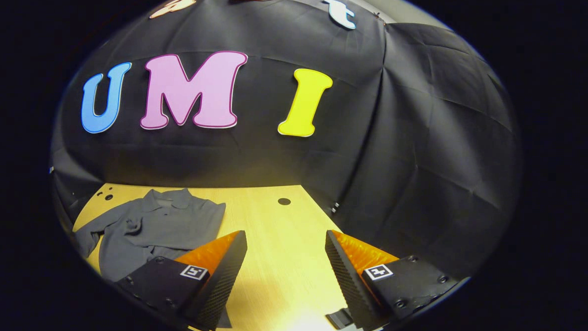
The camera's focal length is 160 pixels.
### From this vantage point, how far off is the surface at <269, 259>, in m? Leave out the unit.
0.341

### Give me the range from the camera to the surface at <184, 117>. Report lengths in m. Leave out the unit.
0.412

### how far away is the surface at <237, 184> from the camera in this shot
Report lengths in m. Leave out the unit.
0.677

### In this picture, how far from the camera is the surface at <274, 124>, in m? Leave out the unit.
0.574

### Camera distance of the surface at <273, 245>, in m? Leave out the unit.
0.400

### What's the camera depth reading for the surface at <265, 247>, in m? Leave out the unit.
0.386

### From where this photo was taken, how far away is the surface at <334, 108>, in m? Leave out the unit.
0.631

